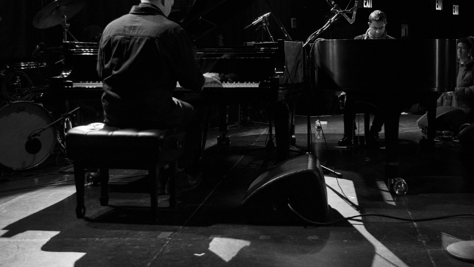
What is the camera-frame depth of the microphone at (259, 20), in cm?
453.9
